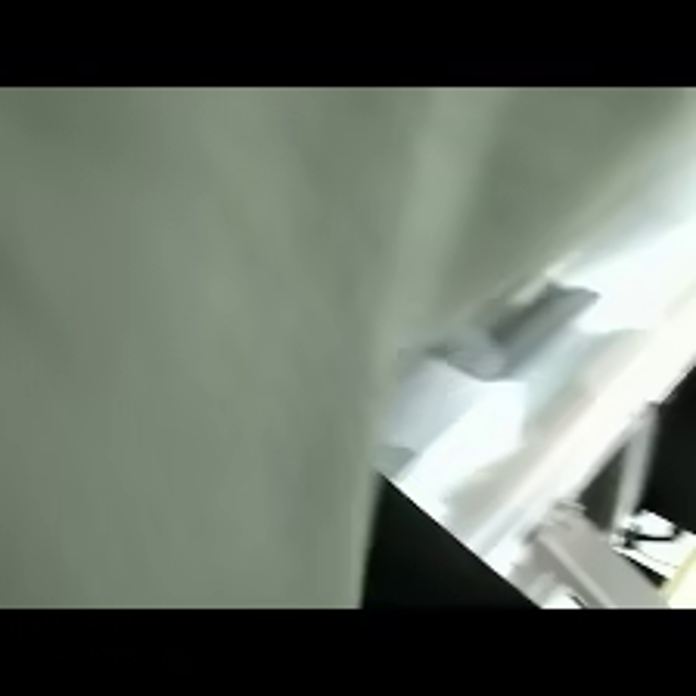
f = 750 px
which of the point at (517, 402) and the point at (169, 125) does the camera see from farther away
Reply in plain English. The farther one is the point at (517, 402).
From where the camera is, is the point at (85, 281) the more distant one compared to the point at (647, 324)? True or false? False
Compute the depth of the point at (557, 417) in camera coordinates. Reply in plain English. Around 442 mm.
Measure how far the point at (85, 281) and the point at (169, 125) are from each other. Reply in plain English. approx 45 mm
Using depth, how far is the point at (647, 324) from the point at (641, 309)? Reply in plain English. I get 21 mm.
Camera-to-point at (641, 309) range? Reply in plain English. Roughly 482 mm from the viewpoint.
